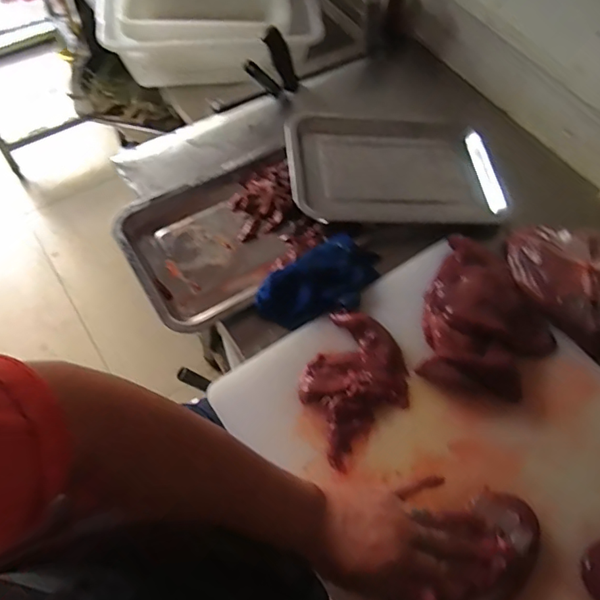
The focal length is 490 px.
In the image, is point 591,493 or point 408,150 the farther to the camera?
point 408,150

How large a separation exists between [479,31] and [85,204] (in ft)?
4.022

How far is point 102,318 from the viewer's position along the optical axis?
1308 millimetres

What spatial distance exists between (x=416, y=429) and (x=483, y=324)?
143 mm

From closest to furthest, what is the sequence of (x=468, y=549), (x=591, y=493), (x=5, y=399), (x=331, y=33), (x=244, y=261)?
1. (x=5, y=399)
2. (x=468, y=549)
3. (x=591, y=493)
4. (x=244, y=261)
5. (x=331, y=33)

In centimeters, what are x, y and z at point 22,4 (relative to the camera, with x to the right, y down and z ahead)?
(-114.1, -121.4, 200.9)

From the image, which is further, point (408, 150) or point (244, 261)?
point (408, 150)

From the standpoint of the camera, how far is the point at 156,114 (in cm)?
109.5

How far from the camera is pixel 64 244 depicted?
149.8 cm

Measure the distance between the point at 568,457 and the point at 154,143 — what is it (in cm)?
71.1

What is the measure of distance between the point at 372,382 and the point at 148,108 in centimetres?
85.2

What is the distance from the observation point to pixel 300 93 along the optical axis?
2.734 ft

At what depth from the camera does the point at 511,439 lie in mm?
528

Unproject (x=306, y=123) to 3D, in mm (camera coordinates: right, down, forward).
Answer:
(10, -264, 731)

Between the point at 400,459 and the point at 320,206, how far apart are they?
33.7 cm

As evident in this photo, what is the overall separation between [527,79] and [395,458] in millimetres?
640

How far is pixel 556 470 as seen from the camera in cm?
52.8

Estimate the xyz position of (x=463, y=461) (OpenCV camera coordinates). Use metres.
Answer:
(0.172, 0.170, 0.515)

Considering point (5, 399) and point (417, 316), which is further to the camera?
point (417, 316)

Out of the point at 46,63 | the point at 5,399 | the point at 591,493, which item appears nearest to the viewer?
the point at 5,399

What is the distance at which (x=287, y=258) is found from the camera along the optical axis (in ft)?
2.095

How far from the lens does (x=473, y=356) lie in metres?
0.559

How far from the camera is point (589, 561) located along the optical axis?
47.3 cm
